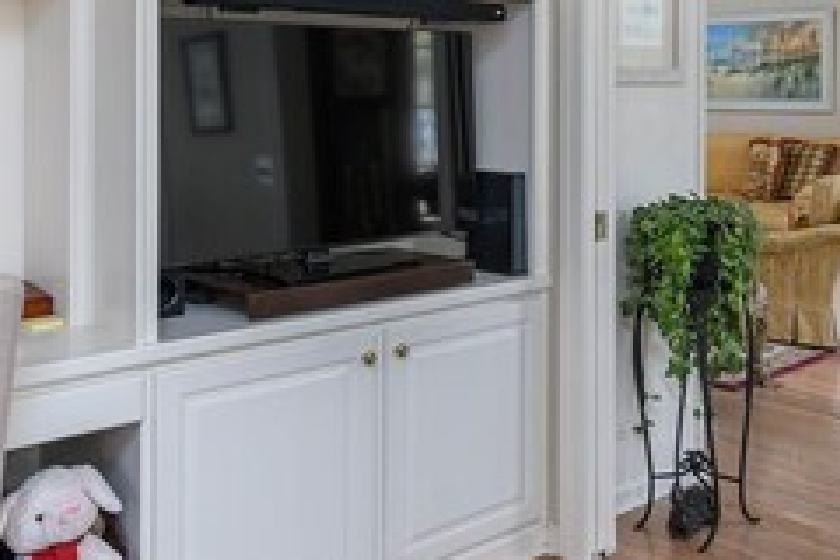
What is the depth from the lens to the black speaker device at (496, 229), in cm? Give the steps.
Opposite edges: (496, 170), (496, 275)
True span parallel to the image plane ≈ 29.7 cm
Span in the image = 275 − 170 = 105 px
Focal length ≈ 1080 px
Depth = focal length × true span / span in the image = 1080 × 29.7 / 105 = 305.5 cm
